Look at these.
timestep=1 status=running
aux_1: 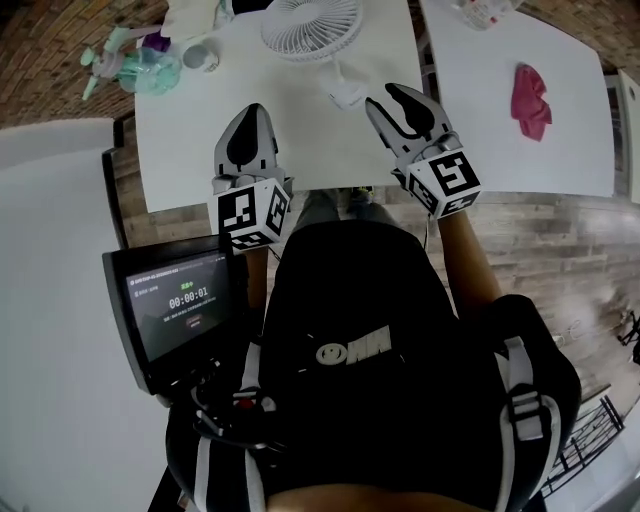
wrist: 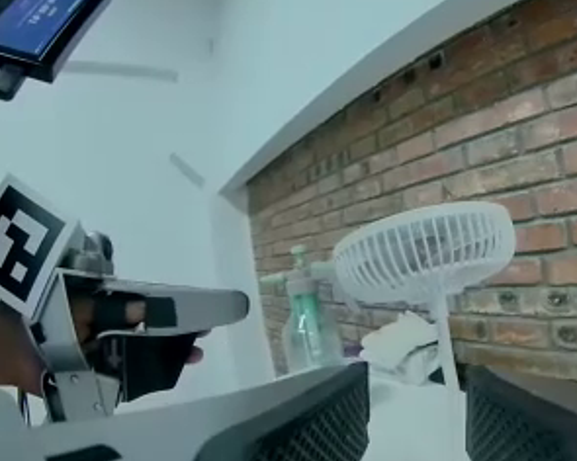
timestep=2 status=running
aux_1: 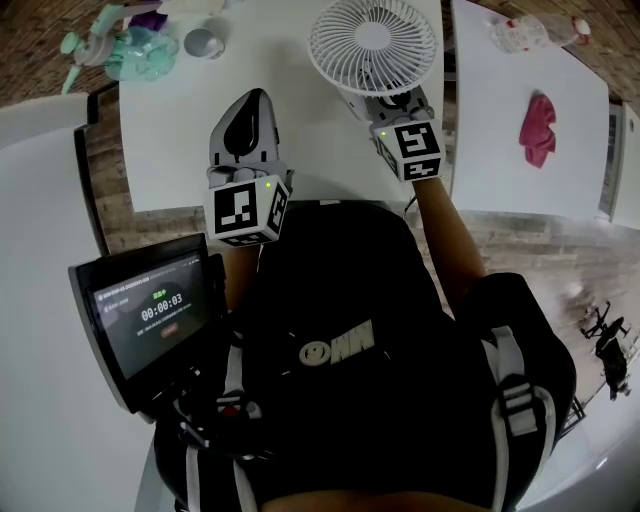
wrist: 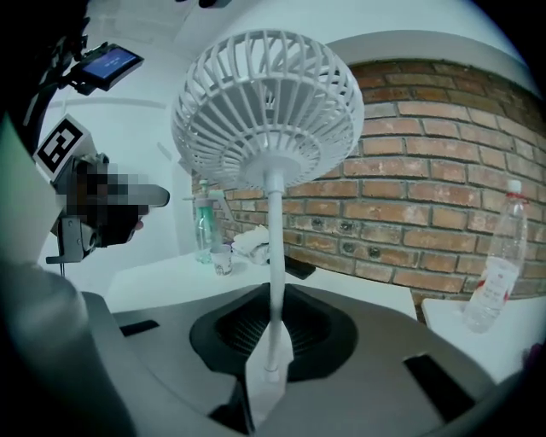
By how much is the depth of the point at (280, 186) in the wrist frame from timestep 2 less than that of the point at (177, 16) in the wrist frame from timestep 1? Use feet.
5.3 feet

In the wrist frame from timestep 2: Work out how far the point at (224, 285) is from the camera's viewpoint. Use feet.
approx. 1.1 feet

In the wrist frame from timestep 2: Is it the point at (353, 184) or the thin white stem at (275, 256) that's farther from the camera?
the point at (353, 184)

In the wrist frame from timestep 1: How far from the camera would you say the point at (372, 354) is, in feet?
approx. 1.9 feet

